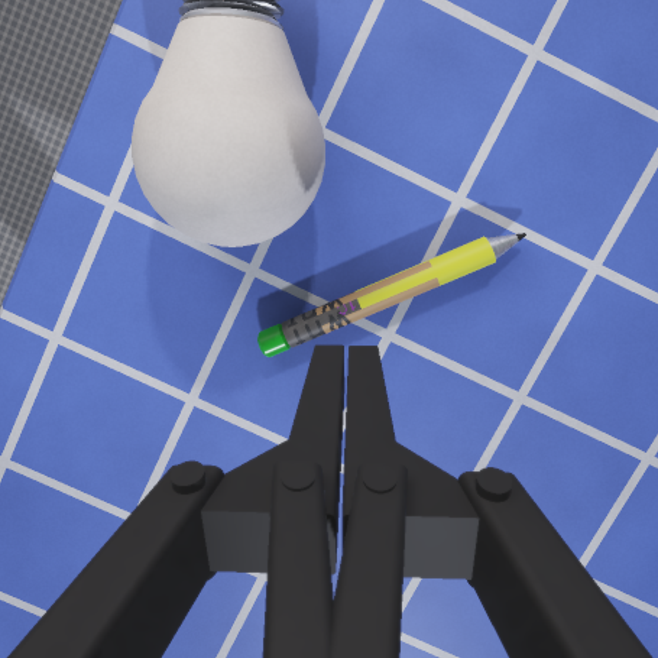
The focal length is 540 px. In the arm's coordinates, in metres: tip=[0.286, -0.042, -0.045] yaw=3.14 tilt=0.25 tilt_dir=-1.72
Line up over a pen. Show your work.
Pen: pixel (385, 294)
Where the gripper would land: (344, 307)
Gap right in the picture ~ 0.012 m
Gap up in the picture ~ 0.004 m
Picture right, in the arm's axes = (cos(yaw), sin(yaw)) = (cos(3.14), sin(3.14)) = (-1.000, 0.002)
Picture up, in the arm's axes = (-sin(yaw), cos(yaw)) = (-0.002, -1.000)
Move = gap right * picture right + gap up * picture up = 0.012 * (-1.000, 0.002) + 0.004 * (-0.002, -1.000) = (-0.012, -0.004) m
Target = tip + move = (0.286, -0.042) + (-0.012, -0.004) = (0.274, -0.046) m
Distance to move = sqrt((-0.012)**2 + (-0.004)**2) = 0.013 m
Lined up before the move (within 0.02 m)? 0.013 < 0.02, so yes
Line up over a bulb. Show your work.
Bulb: pixel (229, 87)
Where the gripper would land: (344, 307)
Gap right in the picture ~ -0.025 m
Gap up in the picture ~ 0.058 m
Picture right, in the arm's axes = (cos(yaw), sin(yaw)) = (cos(3.14), sin(3.14)) = (-1.000, 0.002)
Picture up, in the arm's axes = (-sin(yaw), cos(yaw)) = (-0.002, -1.000)
Move = gap right * picture right + gap up * picture up = -0.025 * (-1.000, 0.002) + 0.058 * (-0.002, -1.000) = (0.025, -0.058) m
Target = tip + move = (0.286, -0.042) + (0.025, -0.058) = (0.311, -0.100) m
Distance to move = sqrt(0.025**2 + (-0.058)**2) = 0.063 m
Lined up before the move (within 0.02 m)? 0.063 >= 0.02, so no
